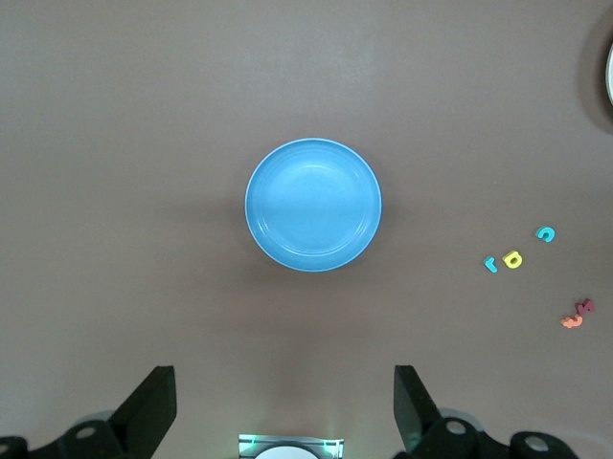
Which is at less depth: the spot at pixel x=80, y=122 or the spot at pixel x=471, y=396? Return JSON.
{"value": "spot at pixel x=80, y=122"}
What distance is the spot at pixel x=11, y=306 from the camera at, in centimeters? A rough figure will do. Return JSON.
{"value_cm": 61}
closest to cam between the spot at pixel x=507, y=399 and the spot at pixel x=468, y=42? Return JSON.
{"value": "spot at pixel x=468, y=42"}
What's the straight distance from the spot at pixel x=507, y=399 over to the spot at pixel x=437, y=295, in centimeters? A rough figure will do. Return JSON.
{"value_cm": 25}
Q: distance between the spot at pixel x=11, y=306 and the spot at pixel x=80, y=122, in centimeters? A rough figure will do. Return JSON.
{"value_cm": 33}
